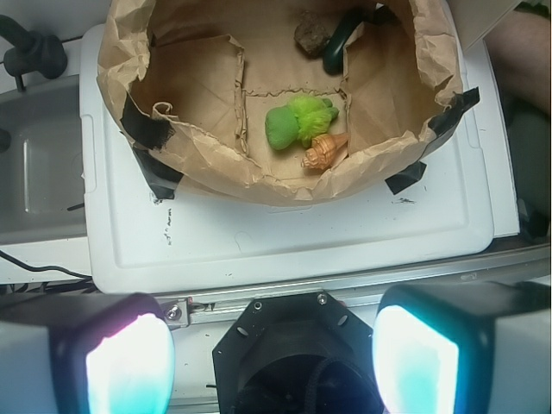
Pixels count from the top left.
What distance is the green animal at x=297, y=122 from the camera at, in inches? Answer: 10.2
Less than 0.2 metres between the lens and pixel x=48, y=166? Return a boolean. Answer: false
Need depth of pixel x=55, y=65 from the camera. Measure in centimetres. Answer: 28.9
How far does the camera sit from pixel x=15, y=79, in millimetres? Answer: 298
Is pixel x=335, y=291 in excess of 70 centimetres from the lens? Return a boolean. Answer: false
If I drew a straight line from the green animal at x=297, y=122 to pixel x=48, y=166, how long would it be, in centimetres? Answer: 27.0
